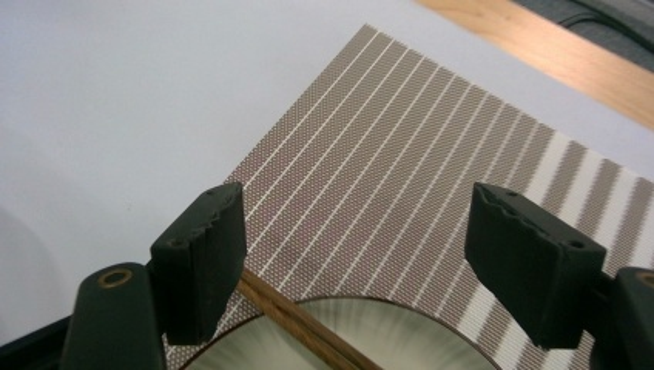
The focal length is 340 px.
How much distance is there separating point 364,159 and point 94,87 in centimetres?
18.0

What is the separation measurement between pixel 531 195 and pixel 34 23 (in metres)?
0.349

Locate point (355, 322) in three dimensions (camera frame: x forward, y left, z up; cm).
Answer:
(15.2, -1.4, -6.4)

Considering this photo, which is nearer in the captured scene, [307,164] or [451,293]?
[451,293]

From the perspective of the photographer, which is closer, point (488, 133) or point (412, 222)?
point (412, 222)

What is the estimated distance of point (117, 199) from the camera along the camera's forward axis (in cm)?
19.0

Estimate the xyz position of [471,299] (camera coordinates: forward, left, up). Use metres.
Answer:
(0.181, -0.079, -0.063)

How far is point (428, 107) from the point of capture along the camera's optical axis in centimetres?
22.3

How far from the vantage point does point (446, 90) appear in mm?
230

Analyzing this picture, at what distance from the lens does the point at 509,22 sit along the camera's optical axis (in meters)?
0.278

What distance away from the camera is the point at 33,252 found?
0.177 m

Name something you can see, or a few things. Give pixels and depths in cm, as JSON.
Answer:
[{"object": "mat", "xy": [400, 162], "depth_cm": 20.7}, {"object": "chopstick", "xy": [293, 319], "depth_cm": 13.9}]

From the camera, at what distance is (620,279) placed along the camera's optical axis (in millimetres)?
60

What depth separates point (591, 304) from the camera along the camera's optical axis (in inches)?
2.56

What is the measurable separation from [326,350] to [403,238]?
8.0cm

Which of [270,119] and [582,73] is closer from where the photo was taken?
[270,119]

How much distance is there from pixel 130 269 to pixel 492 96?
237 mm

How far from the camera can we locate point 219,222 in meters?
0.078
